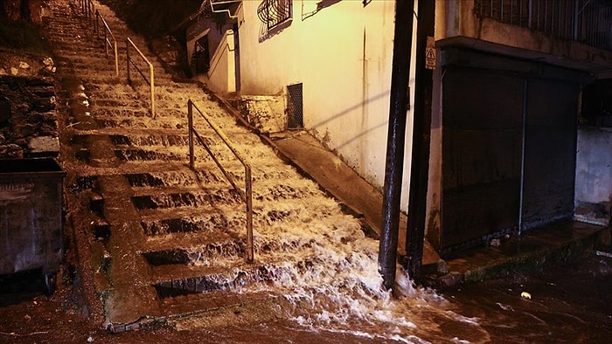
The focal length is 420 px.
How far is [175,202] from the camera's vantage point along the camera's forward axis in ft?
22.3

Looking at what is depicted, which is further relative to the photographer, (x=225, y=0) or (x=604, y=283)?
(x=225, y=0)

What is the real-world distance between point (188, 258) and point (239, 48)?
9905 mm

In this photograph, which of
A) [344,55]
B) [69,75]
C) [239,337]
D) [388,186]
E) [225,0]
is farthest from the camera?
[225,0]

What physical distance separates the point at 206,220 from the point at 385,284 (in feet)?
9.21

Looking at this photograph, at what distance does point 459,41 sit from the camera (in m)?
6.60

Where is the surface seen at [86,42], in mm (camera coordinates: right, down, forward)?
(-8369, -4961, 16000)

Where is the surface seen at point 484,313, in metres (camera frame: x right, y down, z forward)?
(2.37, 1.87, 5.55)

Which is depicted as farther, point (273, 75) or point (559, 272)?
point (273, 75)

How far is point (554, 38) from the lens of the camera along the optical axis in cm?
807

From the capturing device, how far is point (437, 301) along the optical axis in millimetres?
5812

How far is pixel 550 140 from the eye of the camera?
31.8 feet

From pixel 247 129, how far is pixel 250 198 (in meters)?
5.44

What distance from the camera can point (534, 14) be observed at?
313 inches

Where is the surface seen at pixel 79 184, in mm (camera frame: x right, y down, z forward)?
(-3510, 197, 6504)

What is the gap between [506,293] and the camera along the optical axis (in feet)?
20.7

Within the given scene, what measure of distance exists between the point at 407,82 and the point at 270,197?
329 cm

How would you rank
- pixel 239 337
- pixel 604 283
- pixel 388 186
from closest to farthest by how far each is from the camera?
pixel 239 337
pixel 388 186
pixel 604 283

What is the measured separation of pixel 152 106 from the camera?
9.99 meters

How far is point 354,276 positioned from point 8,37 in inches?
468

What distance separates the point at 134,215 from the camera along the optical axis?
600 cm

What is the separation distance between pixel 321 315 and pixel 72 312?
2.86m
